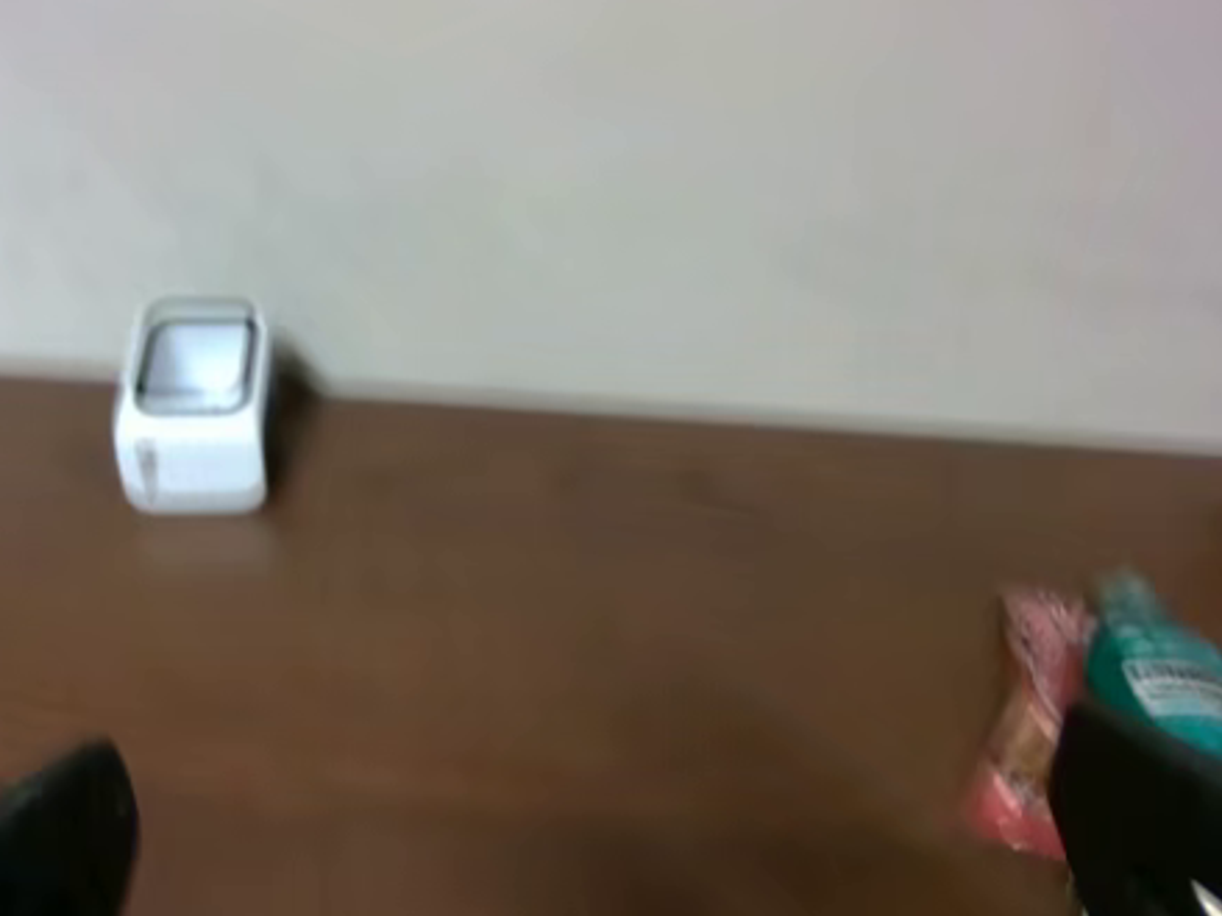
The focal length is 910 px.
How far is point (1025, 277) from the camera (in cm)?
62.0
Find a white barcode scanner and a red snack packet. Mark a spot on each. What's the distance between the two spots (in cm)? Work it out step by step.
White barcode scanner: pixel (196, 382), depth: about 56.5 cm
Red snack packet: pixel (1050, 625), depth: about 49.9 cm
Gap in the image plane: about 52.1 cm
Depth gap = 56.5 - 49.9 = 6.6 cm
Straight-line distance = sqrt(gap in the image plane^2 + depth gap^2) = sqrt(52.1^2 + 6.6^2) = 52.5 cm
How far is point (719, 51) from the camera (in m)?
0.544
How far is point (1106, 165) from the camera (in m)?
0.574
